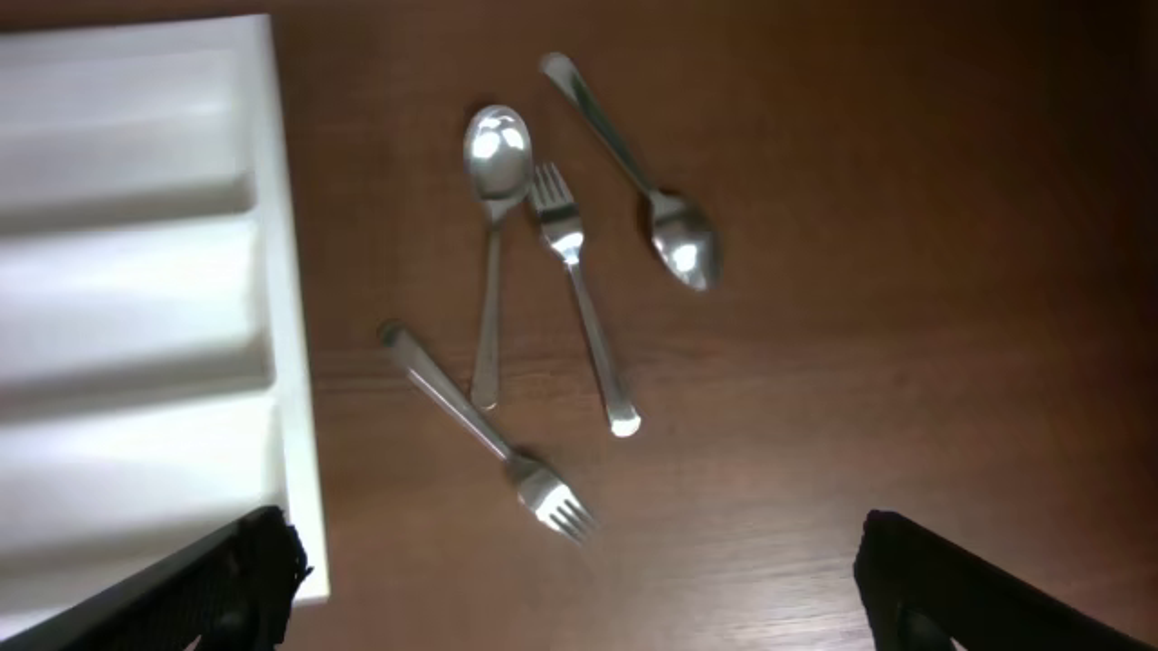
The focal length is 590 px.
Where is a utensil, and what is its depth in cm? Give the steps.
Position in the image: (552, 199)
Edges: (542, 165), (624, 436)
Span in the image = √((624 − 542)² + (436 − 165)²) = 283 px
Physical span ≈ 19.7 cm
Depth = focal length × physical span / span in the image = 590 × 19.7 / 283 = 41.1 cm
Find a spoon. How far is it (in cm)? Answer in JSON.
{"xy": [496, 141], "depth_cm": 40.8}
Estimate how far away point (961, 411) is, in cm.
41.9
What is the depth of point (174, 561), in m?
0.072
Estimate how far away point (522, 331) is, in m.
0.403
